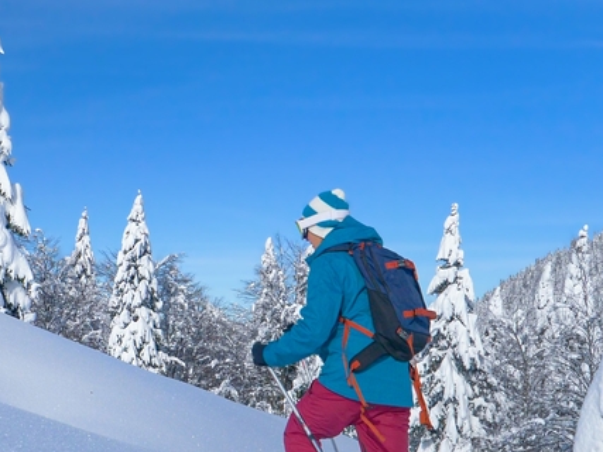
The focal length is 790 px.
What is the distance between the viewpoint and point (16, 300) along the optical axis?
65.8ft

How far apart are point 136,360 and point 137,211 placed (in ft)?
22.1

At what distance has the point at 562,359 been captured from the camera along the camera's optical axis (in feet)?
89.9

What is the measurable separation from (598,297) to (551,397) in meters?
10.5

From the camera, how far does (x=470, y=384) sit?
25661 millimetres

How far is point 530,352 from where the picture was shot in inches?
1356

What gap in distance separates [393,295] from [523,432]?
24.9 metres

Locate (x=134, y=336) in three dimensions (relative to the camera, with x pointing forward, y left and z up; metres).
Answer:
(32.04, 6.92, -4.61)

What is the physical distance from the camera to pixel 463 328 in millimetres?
24923

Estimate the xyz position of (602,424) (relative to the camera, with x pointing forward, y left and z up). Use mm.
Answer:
(6990, -2404, -1644)

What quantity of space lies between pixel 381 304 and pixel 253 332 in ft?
119

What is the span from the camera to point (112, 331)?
1281 inches

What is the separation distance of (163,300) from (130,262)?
547 centimetres

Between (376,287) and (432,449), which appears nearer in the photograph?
(376,287)

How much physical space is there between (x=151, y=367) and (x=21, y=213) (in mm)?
13447

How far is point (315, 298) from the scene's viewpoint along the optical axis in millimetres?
4173

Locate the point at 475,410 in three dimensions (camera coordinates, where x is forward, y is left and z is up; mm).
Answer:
(26020, -5283, -5828)

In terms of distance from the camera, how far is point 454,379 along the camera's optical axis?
24787 mm

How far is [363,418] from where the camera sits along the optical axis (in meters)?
4.12
